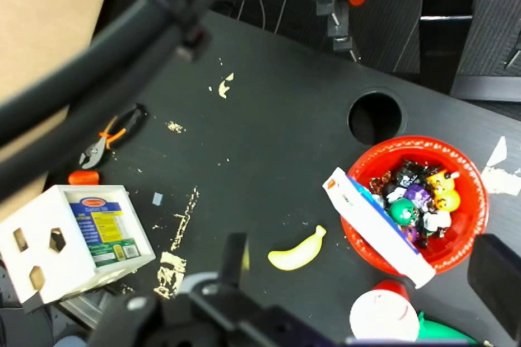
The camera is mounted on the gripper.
- the tube width across: 1.6 in
- depth of the tube: 19.6 in
- point-to-point distance the bowl at pixel [464, 224]–the tube at pixel [378, 226]: 4.2 in
- the tube longest dimension: 6.8 in
